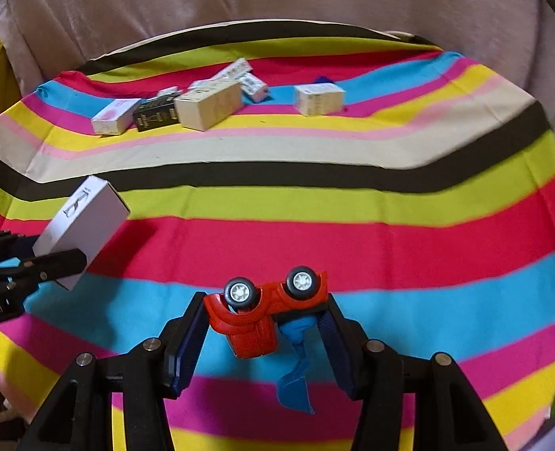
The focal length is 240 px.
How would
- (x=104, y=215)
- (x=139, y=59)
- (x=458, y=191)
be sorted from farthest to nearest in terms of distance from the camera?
(x=139, y=59)
(x=458, y=191)
(x=104, y=215)

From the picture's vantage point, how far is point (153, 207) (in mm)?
220

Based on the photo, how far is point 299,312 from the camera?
0.316 ft

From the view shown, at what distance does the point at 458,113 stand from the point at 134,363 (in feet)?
1.097

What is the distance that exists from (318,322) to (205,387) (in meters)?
0.087

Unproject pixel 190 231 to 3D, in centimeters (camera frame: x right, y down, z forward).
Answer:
(-7.4, 0.5, 20.0)

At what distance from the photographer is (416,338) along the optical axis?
0.451 feet

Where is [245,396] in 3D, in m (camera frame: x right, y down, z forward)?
(-0.018, 0.103, 0.120)

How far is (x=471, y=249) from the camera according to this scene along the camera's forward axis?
167 millimetres

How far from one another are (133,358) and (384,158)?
11.25 inches

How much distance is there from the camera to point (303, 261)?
0.592 feet

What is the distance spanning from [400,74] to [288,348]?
1.296 ft

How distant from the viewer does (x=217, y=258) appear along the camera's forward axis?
7.21 inches

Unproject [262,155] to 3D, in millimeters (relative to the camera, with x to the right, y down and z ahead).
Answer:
(-16, -78, 264)

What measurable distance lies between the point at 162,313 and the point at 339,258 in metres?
0.138

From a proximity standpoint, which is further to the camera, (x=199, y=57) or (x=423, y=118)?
(x=199, y=57)

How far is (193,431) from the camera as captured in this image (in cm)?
10.3

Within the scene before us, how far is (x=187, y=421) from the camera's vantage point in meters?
0.107

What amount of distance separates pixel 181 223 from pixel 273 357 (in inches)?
5.43

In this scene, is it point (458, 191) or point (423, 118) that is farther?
point (423, 118)

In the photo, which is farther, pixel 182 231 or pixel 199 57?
pixel 199 57

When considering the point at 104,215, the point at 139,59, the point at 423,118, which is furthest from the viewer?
the point at 139,59

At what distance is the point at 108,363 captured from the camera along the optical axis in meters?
0.061
